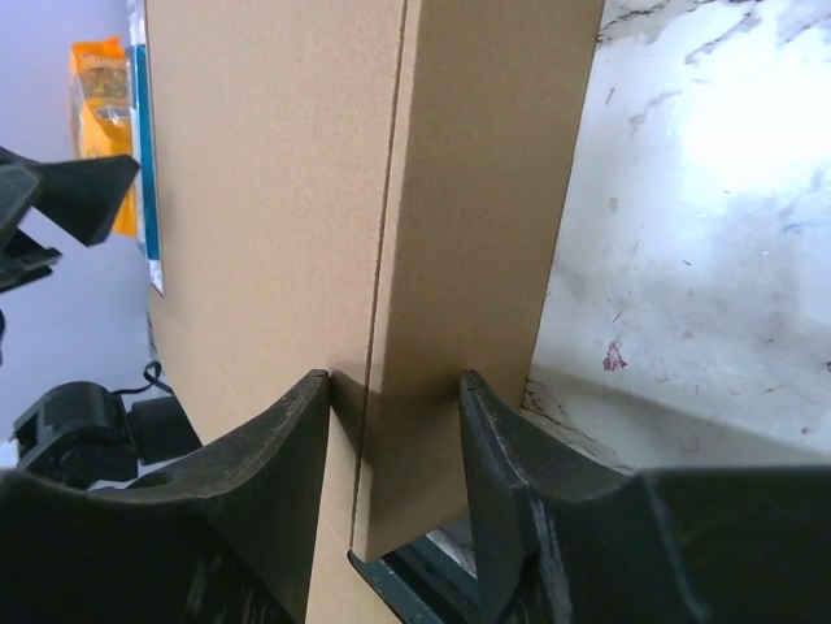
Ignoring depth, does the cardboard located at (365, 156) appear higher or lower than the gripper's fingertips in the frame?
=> Higher.
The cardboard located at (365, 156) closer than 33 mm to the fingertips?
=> Nope.
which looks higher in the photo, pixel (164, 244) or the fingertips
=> Pixel (164, 244).
